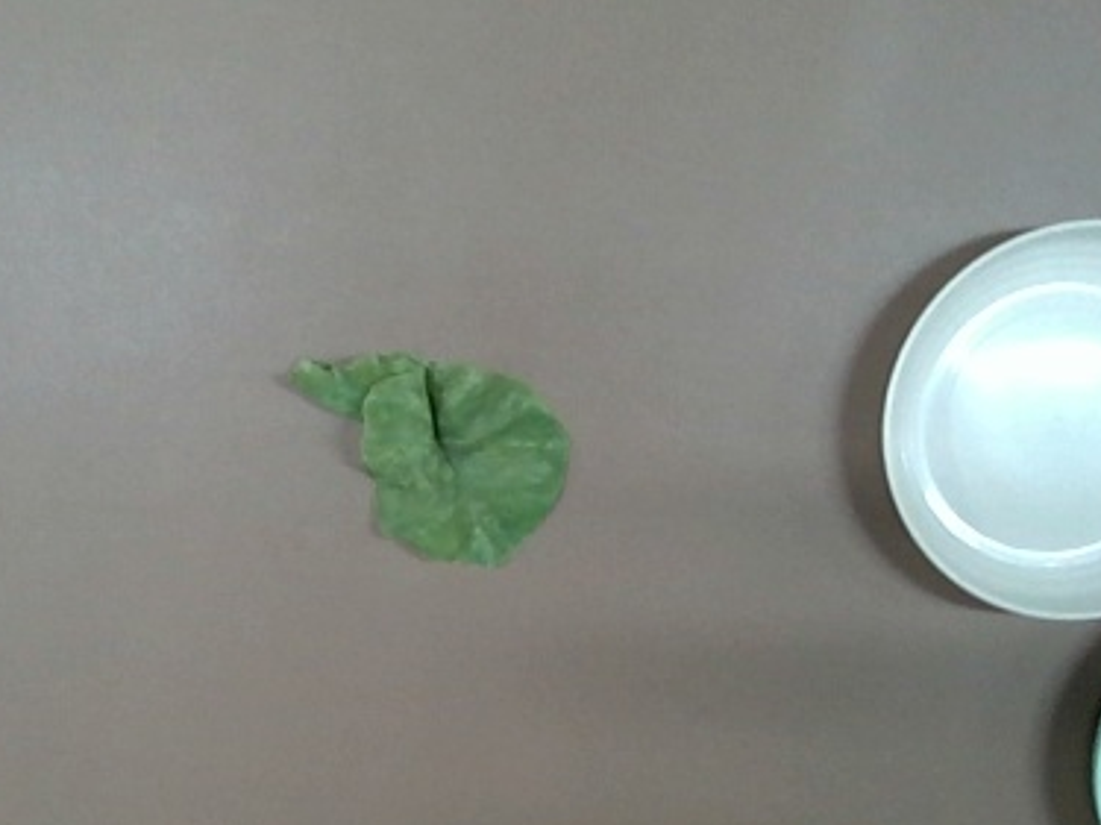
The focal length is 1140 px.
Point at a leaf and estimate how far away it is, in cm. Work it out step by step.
Position in the image: (462, 447)
Edges: (413, 544), (438, 366)
Size in the image = sqrt((438 - 413)**2 + (544 - 366)**2) = 180 px
Physical size ~ 9.2 cm
Distance = focal length * physical size / size in the image = 1140 * 9.2 / 180 = 58.3 cm
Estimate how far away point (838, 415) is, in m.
0.585
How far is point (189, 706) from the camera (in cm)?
60.9
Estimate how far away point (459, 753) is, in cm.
61.1
